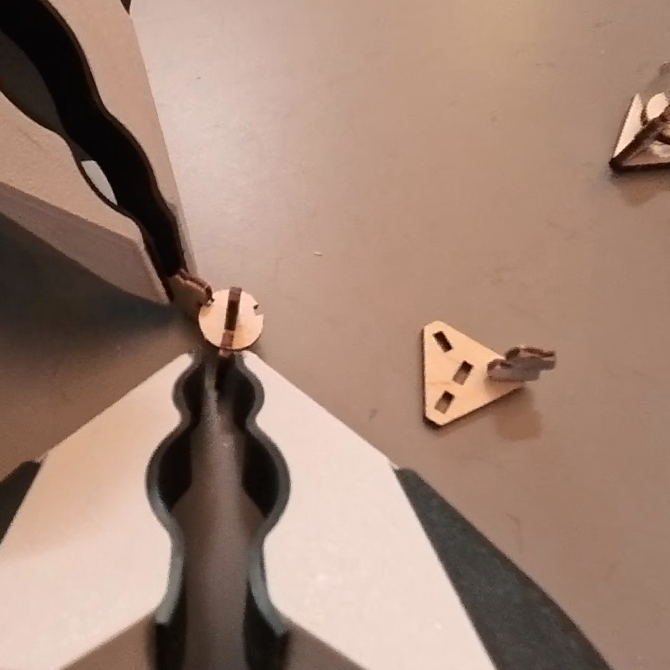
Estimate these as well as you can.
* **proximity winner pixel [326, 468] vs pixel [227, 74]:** pixel [326, 468]
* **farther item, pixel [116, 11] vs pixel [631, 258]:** pixel [631, 258]
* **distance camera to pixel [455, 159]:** 8 inches
